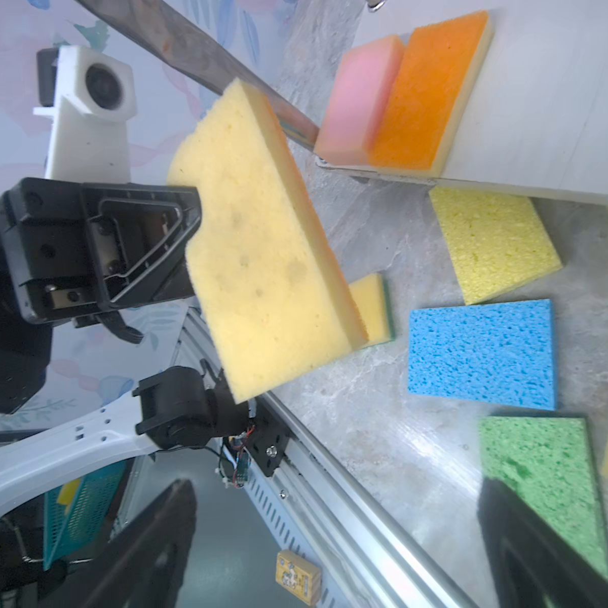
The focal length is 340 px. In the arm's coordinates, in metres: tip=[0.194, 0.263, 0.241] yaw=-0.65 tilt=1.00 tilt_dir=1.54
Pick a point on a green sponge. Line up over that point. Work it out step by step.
Green sponge: at (536, 454)
Spot straight below the gripper: (539, 448)
Offset right in the picture ≈ -0.003 m
Offset up in the picture ≈ -0.005 m
Picture right, in the arm's axes = (cos(yaw), sin(yaw)) = (cos(-0.65), sin(-0.65)) = (0.796, -0.605)
Picture up, in the arm's axes = (-sin(yaw), cos(yaw)) = (0.605, 0.796)
Move = offset right × picture right + offset up × picture up = -0.003 × (0.796, -0.605) + (-0.005) × (0.605, 0.796) = (-0.005, -0.002) m
Goal = tip + move = (0.194, 0.263) + (-0.005, -0.002) = (0.189, 0.261) m
Length of the move = √((-0.005)² + (-0.002)²) = 0.005 m
Lined up before moving (within 0.02 m)? 0.005 < 0.02, so yes
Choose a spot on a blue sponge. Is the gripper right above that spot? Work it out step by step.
Blue sponge: at (482, 351)
Spot straight below the gripper: (539, 448)
Offset right in the picture ≈ -0.034 m
Offset up in the picture ≈ 0.070 m
Picture right, in the arm's axes = (cos(yaw), sin(yaw)) = (cos(-0.65), sin(-0.65)) = (0.796, -0.605)
Picture up, in the arm's axes = (-sin(yaw), cos(yaw)) = (0.605, 0.796)
Move = offset right × picture right + offset up × picture up = -0.034 × (0.796, -0.605) + 0.070 × (0.605, 0.796) = (0.015, 0.076) m
Goal = tip + move = (0.194, 0.263) + (0.015, 0.076) = (0.209, 0.339) m
Length of the move = √(0.015² + 0.076²) = 0.077 m
Lined up (within 0.02 m)? 0.077 ≥ 0.02, so no
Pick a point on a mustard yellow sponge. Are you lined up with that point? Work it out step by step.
Mustard yellow sponge: at (499, 243)
Spot straight below the gripper: (539, 448)
Offset right in the picture ≈ -0.009 m
Offset up in the picture ≈ 0.154 m
Picture right, in the arm's axes = (cos(yaw), sin(yaw)) = (cos(-0.65), sin(-0.65)) = (0.796, -0.605)
Picture up, in the arm's axes = (-sin(yaw), cos(yaw)) = (0.605, 0.796)
Move = offset right × picture right + offset up × picture up = -0.009 × (0.796, -0.605) + 0.154 × (0.605, 0.796) = (0.086, 0.128) m
Goal = tip + move = (0.194, 0.263) + (0.086, 0.128) = (0.280, 0.391) m
Length of the move = √(0.086² + 0.128²) = 0.154 m
Lined up (within 0.02 m)? 0.154 ≥ 0.02, so no
